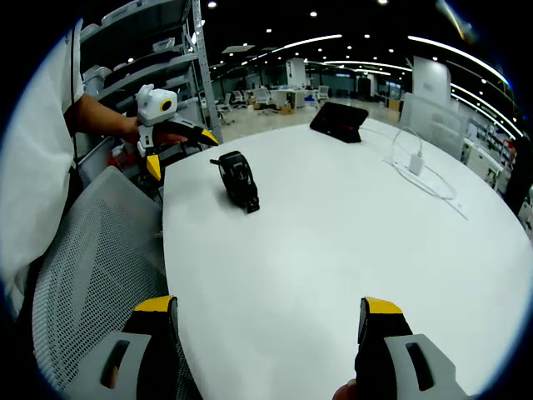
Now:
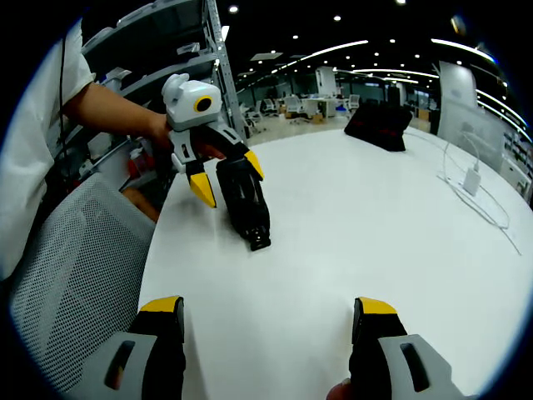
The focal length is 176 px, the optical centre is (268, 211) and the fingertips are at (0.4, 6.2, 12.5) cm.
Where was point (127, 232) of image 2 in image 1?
[142, 218]
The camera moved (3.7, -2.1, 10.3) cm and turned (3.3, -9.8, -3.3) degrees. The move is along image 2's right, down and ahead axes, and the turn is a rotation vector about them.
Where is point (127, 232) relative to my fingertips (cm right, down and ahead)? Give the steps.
Match in image 1: (142, 218)
Lens distortion: too large to triangulate
Depth by eye ~ 22.8 cm
Right of the camera ~ -23.9 cm
Down from the camera ~ 3.5 cm
From the fingertips = (right, down, depth) - fingertips = (-23.9, 3.5, 22.8) - (0.4, 6.2, 12.5) = (-24.3, -2.7, 10.3) cm
Would the fingertips close on that exact spot? no
